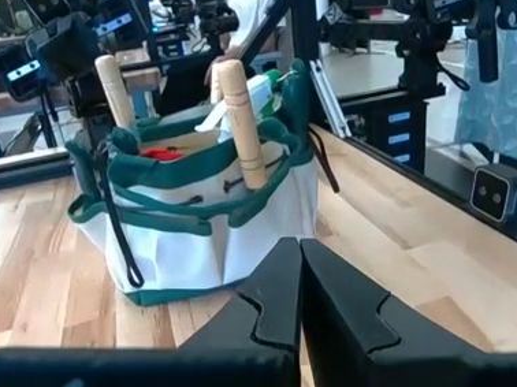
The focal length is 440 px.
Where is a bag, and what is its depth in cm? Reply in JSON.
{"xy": [203, 226], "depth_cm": 33.1}
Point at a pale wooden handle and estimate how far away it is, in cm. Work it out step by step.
Location: (233, 79)
Edges: (228, 62), (258, 187)
Apparent size = √((258 - 228)² + (187 - 62)²) = 129 px
Actual size ≈ 9.5 cm
Distance from the camera = focal length · actual size / apparent size = 440 · 9.5 / 129 = 32.4 cm
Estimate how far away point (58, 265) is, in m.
0.464
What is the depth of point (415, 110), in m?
0.874
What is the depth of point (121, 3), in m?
0.535
